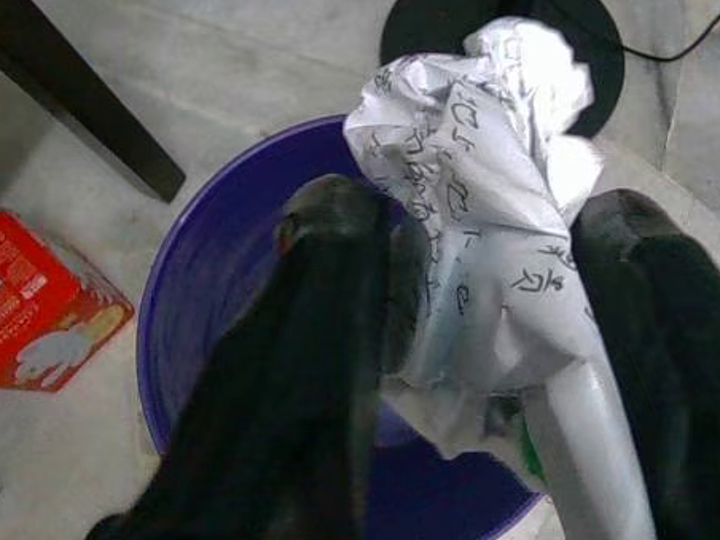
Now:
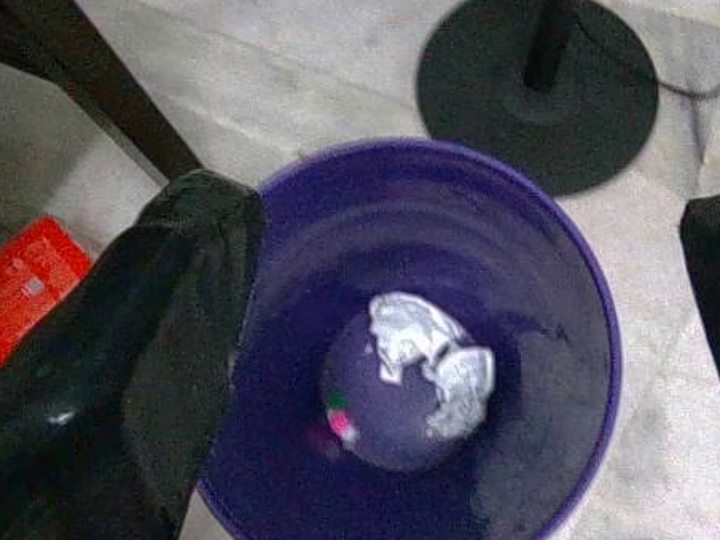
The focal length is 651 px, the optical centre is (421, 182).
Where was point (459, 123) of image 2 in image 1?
hidden
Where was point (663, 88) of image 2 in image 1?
[628, 53]
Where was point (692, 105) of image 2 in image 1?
[657, 69]
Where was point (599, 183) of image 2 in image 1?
hidden
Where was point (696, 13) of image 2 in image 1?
out of view
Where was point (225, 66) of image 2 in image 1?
[182, 46]
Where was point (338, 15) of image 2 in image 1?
out of view
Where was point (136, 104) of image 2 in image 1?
[88, 89]
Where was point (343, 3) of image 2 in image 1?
out of view
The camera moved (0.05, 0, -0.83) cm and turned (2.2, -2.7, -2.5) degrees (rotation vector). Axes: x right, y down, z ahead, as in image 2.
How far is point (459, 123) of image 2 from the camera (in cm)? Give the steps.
In image 1: hidden, so can't triangulate
Depth ≈ 75.3 cm
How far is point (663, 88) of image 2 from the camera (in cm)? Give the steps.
In image 1: (628, 53)
Lens distortion: small
With the camera's turn undone = (628, 53) rotated by (-2.2, 2.7, 2.5) degrees = (666, 87)
Disparity in x = 666 - 663 = 3 px, too small to triangulate
Depth ≈ 77.5 cm
